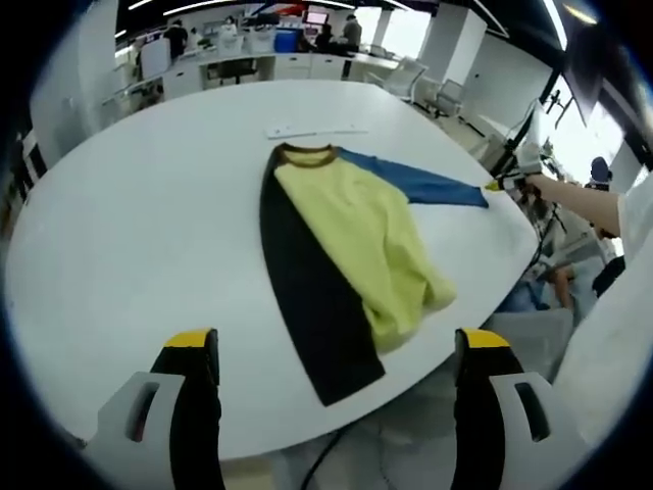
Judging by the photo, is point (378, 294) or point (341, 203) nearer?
point (378, 294)

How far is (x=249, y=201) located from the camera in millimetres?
351

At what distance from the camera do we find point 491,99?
9.712 ft

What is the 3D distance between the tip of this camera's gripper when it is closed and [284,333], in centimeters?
14.8

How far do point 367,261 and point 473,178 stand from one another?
55.8cm

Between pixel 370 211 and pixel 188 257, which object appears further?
pixel 370 211

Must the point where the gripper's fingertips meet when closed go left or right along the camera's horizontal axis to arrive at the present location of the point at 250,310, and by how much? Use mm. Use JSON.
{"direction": "left", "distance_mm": 105}

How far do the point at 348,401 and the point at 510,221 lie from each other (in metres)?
0.65

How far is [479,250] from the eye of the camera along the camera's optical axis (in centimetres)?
39.2

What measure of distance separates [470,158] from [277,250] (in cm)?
79.1

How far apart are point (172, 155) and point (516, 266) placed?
893mm

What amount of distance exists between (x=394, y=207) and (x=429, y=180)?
0.19 metres

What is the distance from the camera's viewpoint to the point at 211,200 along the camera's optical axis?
1.108ft

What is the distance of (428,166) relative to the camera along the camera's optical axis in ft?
1.76

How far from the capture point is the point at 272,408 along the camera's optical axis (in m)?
0.18

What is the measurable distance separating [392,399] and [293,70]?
2574 millimetres

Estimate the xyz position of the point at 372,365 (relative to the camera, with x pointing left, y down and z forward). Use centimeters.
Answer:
(-4.7, 15.7, 23.6)

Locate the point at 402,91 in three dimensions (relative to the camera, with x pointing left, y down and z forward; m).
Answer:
(-0.754, -1.666, 1.921)

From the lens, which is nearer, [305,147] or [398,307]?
[398,307]

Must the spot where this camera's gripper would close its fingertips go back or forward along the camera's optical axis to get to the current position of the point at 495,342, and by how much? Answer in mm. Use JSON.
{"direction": "back", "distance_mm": 48}

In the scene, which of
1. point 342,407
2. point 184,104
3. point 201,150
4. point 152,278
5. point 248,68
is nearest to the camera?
point 342,407

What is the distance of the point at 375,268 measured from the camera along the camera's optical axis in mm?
283

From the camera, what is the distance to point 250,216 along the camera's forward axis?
333 millimetres

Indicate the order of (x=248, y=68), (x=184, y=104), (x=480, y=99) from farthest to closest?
(x=480, y=99)
(x=248, y=68)
(x=184, y=104)

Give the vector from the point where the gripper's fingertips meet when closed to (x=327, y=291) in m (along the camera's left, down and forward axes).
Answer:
(0.008, 0.016, 0.155)

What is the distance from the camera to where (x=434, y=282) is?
0.903 ft

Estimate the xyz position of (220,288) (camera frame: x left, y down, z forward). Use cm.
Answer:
(15.4, 6.4, 25.8)
